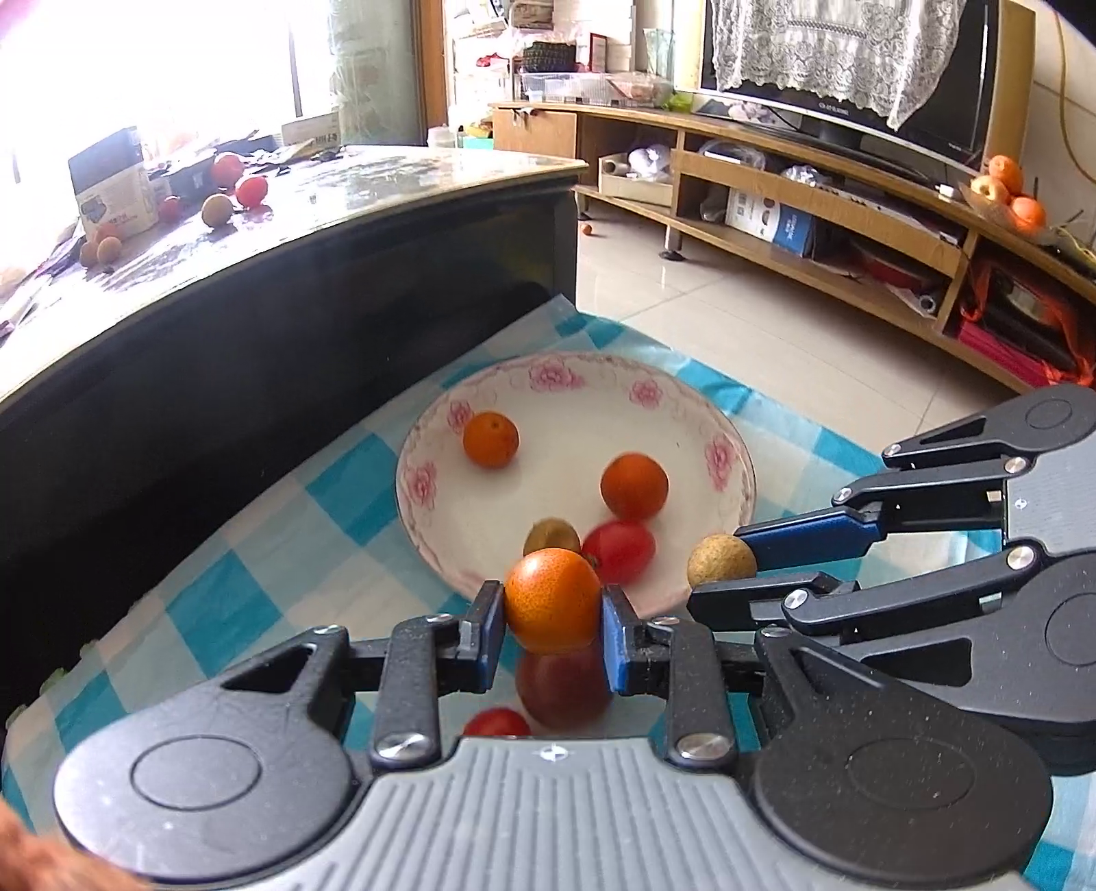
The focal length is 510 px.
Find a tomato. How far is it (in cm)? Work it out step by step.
Position in the image: (618, 549)
Opposite edges: (603, 524), (639, 576)
Apparent size = √((639 - 603)² + (576 - 524)²) = 63 px
Real size ≈ 2.9 cm
Distance from the camera = focal length · real size / apparent size = 510 · 2.9 / 63 = 23.5 cm
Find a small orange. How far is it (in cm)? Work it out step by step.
Position in the image: (488, 434)
Opposite edges: (477, 465), (503, 414)
Apparent size = √((503 - 477)² + (465 - 414)²) = 57 px
Real size ≈ 3.0 cm
Distance from the camera = focal length · real size / apparent size = 510 · 3.0 / 57 = 26.8 cm
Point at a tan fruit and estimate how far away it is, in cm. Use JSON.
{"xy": [720, 558], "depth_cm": 16.0}
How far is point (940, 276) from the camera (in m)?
0.84
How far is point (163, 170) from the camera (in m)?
0.37
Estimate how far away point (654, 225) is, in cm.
145.1
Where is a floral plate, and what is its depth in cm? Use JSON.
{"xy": [580, 410], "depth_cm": 31.1}
